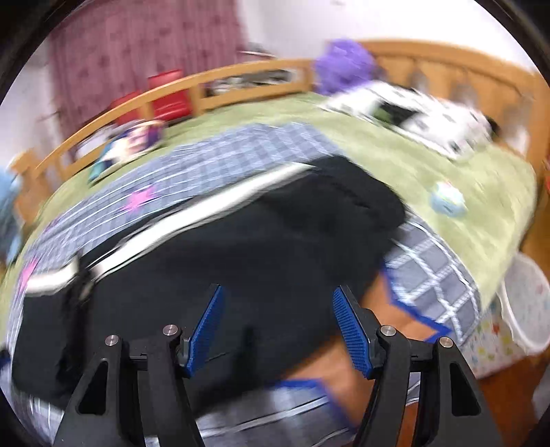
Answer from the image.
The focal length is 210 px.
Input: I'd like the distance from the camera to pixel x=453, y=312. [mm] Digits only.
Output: 141
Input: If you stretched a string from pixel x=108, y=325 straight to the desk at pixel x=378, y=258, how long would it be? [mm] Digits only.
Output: not in view
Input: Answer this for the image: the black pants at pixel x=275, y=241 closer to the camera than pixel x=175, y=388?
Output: no
